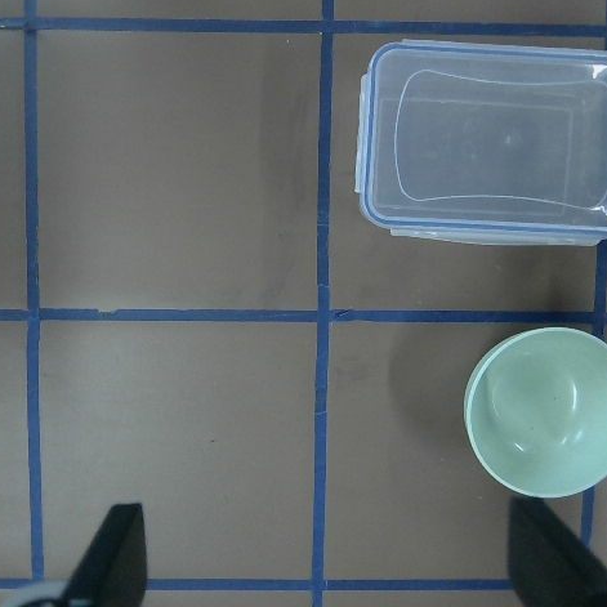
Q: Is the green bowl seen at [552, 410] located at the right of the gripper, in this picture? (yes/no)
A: Yes
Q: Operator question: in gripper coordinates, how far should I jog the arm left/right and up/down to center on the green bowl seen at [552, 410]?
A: Right 222 millimeters / down 78 millimeters
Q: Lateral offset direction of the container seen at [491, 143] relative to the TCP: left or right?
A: Right
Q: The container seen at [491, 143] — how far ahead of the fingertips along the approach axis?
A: Approximately 293 millimeters
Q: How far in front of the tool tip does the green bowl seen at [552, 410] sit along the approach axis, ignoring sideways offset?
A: Approximately 349 millimeters
